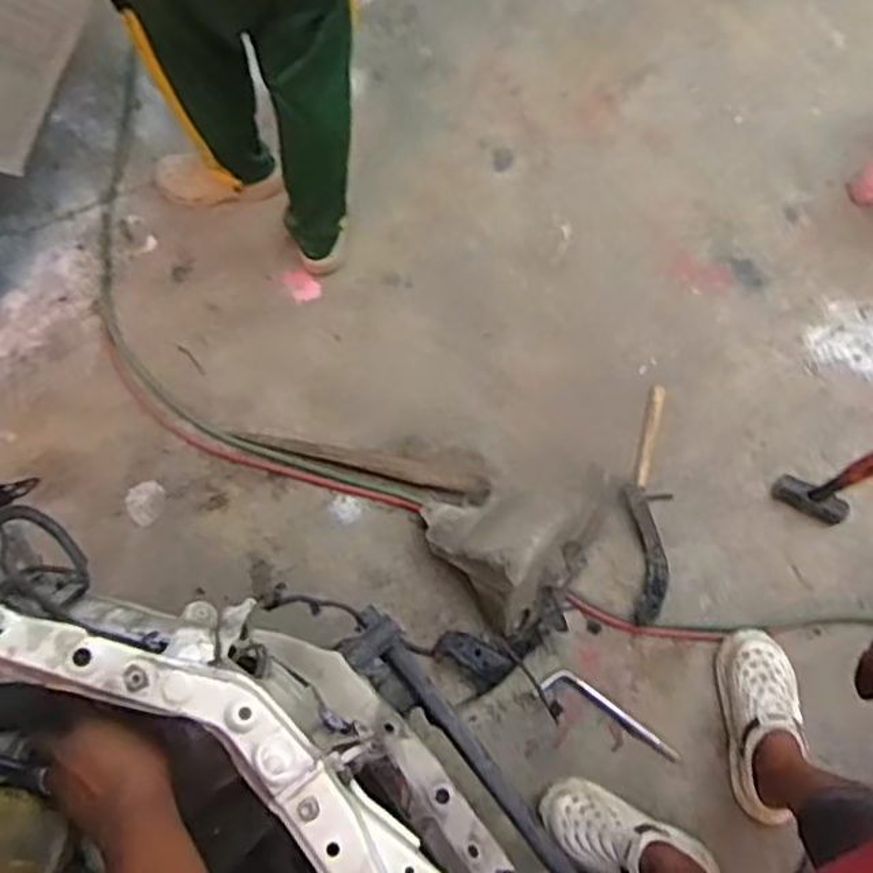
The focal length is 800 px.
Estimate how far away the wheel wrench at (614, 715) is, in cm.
143.8
